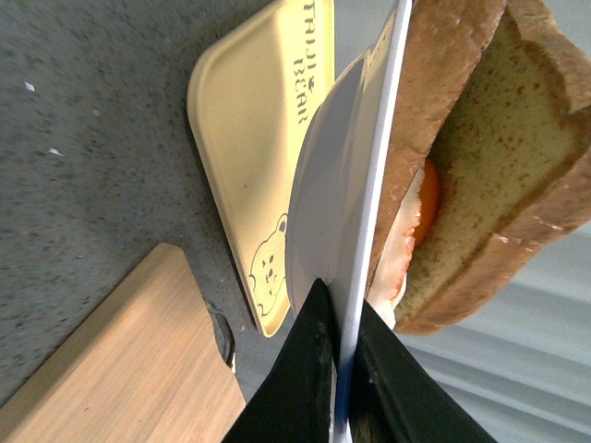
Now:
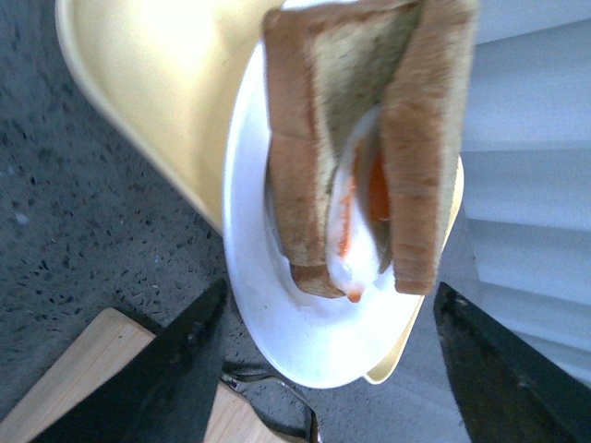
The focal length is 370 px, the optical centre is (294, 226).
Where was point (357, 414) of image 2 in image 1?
[248, 364]
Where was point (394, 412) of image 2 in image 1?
[267, 370]
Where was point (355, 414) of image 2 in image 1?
[246, 363]
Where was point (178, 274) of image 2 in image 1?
[193, 235]
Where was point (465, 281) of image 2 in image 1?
hidden
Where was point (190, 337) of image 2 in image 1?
on the gripper
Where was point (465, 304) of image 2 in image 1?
on the gripper
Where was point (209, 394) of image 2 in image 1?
on the gripper
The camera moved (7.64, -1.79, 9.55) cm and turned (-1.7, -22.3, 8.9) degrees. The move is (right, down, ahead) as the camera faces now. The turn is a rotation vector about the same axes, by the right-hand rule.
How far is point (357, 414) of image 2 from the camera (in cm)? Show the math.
Match in image 1: (248, 364)
Lens distortion: small
With the camera's turn undone = (248, 364) rotated by (1.7, 22.3, -8.9) degrees = (416, 351)
Parallax in y = 351 - 414 = -63 px
Pixels from centre = 351 - 226 = 125 px
Depth = (focal length × move down - pixels from centre × move ahead) / parallax = (370 × (-1.79) - 125 × 9.55) / (-63) = (-662.3 - 1193.75) / (-63) = -1856.05 / (-63) = 29.5 cm
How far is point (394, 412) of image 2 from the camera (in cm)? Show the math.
Match in image 1: (267, 370)
Lens distortion: small
With the camera's turn undone = (267, 370) rotated by (1.7, 22.3, -8.9) degrees = (438, 357)
Parallax in y = 357 - 412 = -55 px
Pixels from centre = 357 - 226 = 131 px
Depth = (focal length × move down - pixels from centre × move ahead) / parallax = (370 × (-1.79) - 131 × 9.55) / (-55) = (-662.3 - 1251.05) / (-55) = -1913.35 / (-55) = 34.8 cm
